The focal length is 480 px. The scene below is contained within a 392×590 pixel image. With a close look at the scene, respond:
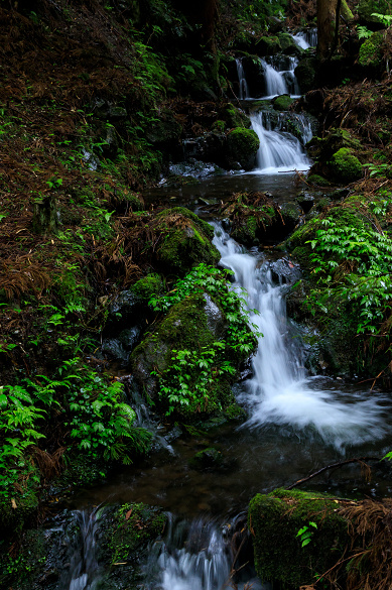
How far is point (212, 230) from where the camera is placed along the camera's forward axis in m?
7.62

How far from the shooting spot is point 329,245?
6.77m

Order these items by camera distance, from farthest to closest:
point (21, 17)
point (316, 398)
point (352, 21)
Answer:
point (352, 21), point (21, 17), point (316, 398)

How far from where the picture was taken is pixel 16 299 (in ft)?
16.3

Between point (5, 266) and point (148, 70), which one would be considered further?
point (148, 70)

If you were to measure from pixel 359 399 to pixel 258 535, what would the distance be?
243 centimetres

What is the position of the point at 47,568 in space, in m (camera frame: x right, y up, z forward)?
(-1.17, -2.16, 3.80)

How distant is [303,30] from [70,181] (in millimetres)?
14342

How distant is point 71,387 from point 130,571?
1.76m

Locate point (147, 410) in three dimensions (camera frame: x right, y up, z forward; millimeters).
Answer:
(-532, -1277, 5283)

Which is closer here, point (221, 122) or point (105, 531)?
point (105, 531)

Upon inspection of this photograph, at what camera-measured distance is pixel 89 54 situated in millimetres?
10586

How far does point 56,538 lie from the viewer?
13.0ft

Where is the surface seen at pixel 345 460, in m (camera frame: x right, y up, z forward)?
(1.39, -1.53, 4.43)

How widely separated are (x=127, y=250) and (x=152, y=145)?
4715 mm

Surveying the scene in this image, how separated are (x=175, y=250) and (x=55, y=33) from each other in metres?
6.95

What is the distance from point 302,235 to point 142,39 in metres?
8.53

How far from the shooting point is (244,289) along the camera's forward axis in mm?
6784

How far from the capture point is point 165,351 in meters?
5.60

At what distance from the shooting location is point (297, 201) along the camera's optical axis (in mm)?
8582

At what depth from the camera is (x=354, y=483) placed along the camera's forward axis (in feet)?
13.3

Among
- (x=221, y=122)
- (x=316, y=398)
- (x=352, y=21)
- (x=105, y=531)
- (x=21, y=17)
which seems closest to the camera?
(x=105, y=531)

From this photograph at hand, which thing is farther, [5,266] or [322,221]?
[322,221]
